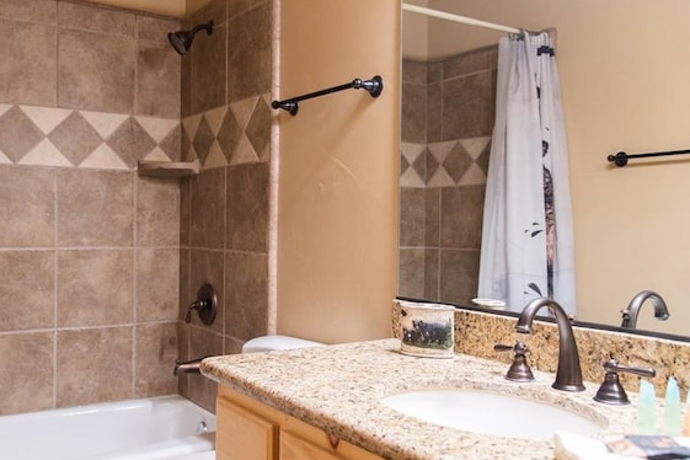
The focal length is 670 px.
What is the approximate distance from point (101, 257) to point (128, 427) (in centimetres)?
71

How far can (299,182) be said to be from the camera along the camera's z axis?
2155 millimetres

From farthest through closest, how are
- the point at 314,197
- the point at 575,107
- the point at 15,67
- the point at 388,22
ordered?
the point at 15,67 → the point at 314,197 → the point at 388,22 → the point at 575,107

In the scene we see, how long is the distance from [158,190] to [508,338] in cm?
198

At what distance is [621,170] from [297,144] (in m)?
1.17

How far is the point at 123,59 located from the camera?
9.37ft

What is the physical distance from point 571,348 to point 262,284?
53.3 inches

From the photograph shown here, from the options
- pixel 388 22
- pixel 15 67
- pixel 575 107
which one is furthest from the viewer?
pixel 15 67

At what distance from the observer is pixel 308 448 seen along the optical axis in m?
1.09

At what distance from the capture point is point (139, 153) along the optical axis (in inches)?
114

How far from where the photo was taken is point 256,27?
93.7 inches

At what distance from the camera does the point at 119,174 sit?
285cm

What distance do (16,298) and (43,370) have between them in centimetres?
31

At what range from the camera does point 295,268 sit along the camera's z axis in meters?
2.18

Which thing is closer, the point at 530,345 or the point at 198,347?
the point at 530,345

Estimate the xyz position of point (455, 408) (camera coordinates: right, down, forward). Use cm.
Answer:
(21, 33, 126)

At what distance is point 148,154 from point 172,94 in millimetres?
296

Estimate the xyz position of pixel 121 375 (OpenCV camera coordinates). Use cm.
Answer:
(-95, 62, 287)

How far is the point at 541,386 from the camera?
3.88 ft

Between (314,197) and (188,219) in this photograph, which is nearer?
(314,197)

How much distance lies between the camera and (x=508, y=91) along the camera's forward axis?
146 centimetres

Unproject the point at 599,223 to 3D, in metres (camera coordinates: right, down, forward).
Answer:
(0.47, -0.01, 1.25)
